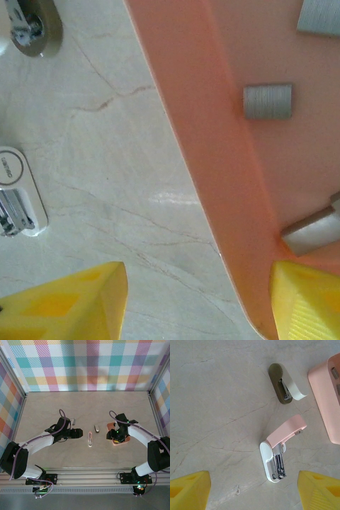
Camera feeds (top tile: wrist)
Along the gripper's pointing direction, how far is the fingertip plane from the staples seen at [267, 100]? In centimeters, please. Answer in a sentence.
The forward offset of the staples seen at [267, 100] from the gripper's fingertips along the gripper's pointing direction is 4.0 centimeters.

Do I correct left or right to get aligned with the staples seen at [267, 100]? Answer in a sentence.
The side of the gripper that the staples seen at [267, 100] is on is the right.

